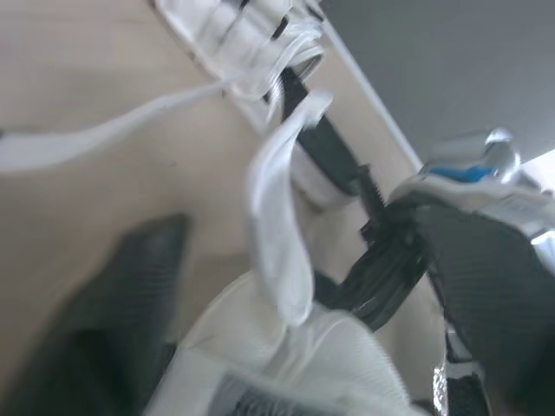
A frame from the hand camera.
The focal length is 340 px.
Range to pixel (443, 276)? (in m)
0.078 meters.

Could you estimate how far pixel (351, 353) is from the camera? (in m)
0.129 meters.

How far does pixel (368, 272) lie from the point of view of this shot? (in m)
0.193 meters.

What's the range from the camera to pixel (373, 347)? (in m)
0.141 meters.

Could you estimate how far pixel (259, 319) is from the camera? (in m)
0.112 meters.

